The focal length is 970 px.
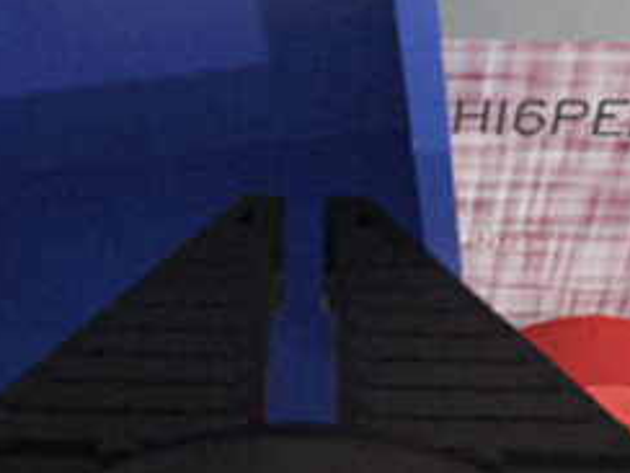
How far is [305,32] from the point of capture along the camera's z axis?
0.196 m

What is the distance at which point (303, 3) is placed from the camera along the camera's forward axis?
0.191 m

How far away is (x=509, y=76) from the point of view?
8.18 inches

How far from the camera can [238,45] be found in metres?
0.198
